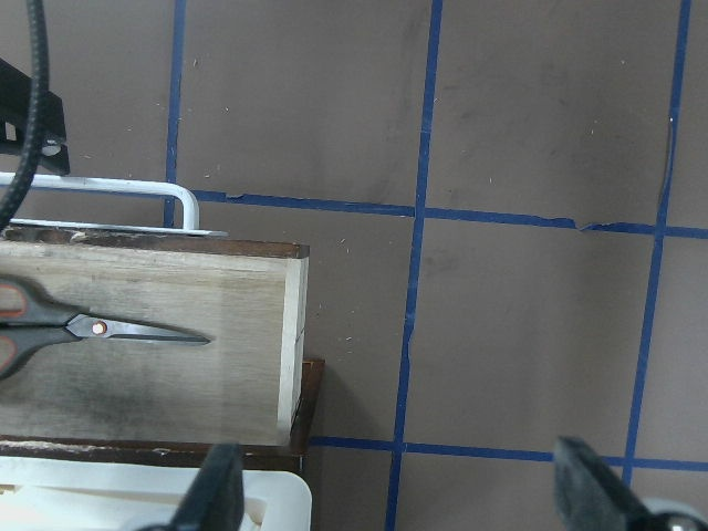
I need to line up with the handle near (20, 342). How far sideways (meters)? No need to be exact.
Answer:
Left 0.23 meters
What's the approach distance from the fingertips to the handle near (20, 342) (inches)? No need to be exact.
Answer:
6 inches
